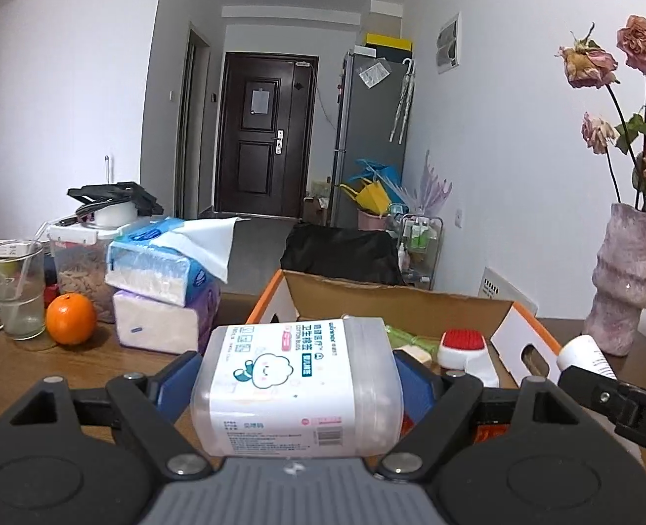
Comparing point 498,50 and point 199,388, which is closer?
point 199,388

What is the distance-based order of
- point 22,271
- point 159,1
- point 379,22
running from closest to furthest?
point 22,271 < point 159,1 < point 379,22

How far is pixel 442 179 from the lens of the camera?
2.104 metres

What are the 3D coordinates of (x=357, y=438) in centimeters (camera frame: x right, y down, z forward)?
(1.3, 6.1, 11.9)

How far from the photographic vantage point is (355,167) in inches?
113.85

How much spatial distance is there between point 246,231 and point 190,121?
53.61 inches

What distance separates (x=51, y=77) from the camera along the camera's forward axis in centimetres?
203.3

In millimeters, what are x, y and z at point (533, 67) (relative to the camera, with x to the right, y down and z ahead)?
(823, -744, 1108)

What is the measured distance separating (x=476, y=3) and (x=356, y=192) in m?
1.630

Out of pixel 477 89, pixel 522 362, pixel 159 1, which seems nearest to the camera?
pixel 522 362

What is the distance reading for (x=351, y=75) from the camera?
8.833ft

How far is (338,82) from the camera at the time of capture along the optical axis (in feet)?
13.966

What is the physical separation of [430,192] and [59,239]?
220.0cm

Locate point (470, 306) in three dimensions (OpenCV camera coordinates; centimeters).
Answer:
(19.9, 5.9, 46.9)

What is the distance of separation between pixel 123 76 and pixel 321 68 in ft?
8.947

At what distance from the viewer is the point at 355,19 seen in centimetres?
376.1

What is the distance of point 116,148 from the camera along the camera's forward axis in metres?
2.288

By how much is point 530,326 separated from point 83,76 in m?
3.010

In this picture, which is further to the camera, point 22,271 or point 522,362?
point 522,362

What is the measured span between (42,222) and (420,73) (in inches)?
128.52

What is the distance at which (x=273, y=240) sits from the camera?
3712mm

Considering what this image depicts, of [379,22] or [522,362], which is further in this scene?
[379,22]

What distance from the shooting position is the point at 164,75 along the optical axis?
8.211ft
